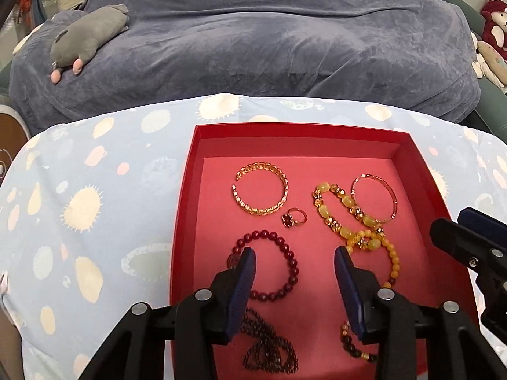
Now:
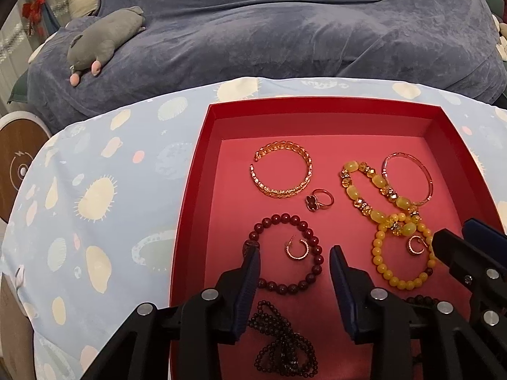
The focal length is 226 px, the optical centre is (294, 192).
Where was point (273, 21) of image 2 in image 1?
[255, 32]
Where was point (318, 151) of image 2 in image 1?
[293, 172]
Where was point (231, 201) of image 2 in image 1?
[215, 217]
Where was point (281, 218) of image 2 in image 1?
[261, 234]
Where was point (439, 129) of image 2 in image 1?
[406, 153]
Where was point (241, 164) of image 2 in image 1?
[223, 182]
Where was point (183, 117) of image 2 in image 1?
[167, 131]
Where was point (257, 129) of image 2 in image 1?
[239, 150]
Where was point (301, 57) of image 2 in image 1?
[278, 70]
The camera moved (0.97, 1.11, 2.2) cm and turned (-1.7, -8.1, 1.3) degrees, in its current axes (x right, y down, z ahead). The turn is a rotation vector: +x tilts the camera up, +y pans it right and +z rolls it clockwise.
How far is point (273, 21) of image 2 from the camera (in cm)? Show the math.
In image 1: (255, 32)
Lens distortion: too large to triangulate
Depth by eye ≈ 56.6 cm
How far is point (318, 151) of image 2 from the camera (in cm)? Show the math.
In image 1: (293, 172)
Lens distortion: small
Corrected for the turn = (293, 172) rotated by (1.7, 8.1, -1.3) degrees = (325, 165)
Disparity in y = 165 - 151 = 14 px
Pixels from centre = 165 - 192 = -27 px
Depth = (focal length · move down - pixels from centre · move ahead) / disparity = (226 · 1.11 - (-27) · 2.2) / 14 = (250.86 - (-59.4)) / 14 = 310.26 / 14 = 22.2 cm
